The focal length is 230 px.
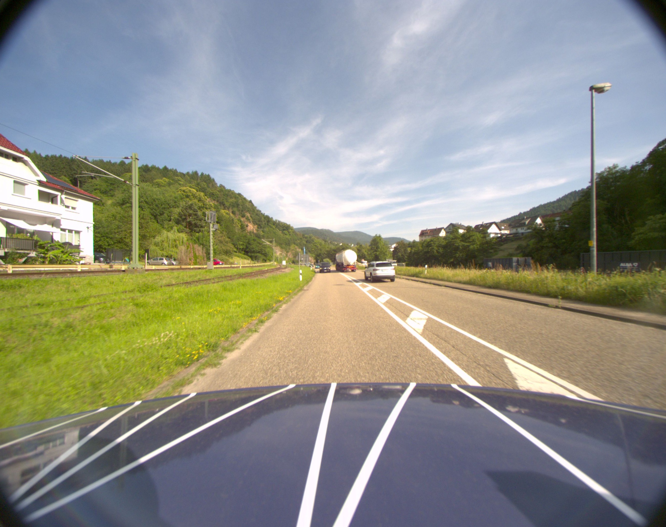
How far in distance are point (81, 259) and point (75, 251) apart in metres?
7.09

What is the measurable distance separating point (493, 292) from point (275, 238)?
196ft

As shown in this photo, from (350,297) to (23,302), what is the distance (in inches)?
456

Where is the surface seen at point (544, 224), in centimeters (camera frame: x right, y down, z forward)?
(7086, -1400, 7895)

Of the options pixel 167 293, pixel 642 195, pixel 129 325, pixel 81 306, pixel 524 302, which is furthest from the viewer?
pixel 642 195

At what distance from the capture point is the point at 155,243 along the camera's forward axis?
52.9 meters

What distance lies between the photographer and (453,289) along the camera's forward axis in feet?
41.3

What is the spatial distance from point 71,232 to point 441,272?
39.9 meters

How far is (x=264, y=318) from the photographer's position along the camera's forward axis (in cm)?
717

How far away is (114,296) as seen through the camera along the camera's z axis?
8.52m

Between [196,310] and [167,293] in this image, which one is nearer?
[196,310]

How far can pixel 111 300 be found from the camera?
8.07m

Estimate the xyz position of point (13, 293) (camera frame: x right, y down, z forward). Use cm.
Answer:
(-1094, 93, 798)

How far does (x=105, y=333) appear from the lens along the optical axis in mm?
5075

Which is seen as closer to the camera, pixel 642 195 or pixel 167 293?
pixel 167 293

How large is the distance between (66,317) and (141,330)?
1489 millimetres

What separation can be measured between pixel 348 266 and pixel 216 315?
3278 cm

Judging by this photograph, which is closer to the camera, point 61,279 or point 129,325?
point 129,325

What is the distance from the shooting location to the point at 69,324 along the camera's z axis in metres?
5.11

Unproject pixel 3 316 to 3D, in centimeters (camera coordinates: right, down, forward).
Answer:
(-797, 122, 564)

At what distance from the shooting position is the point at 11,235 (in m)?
21.9

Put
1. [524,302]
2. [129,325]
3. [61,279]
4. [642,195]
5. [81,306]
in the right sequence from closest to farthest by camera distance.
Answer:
[129,325]
[81,306]
[524,302]
[61,279]
[642,195]

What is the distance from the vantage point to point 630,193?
59.9 m
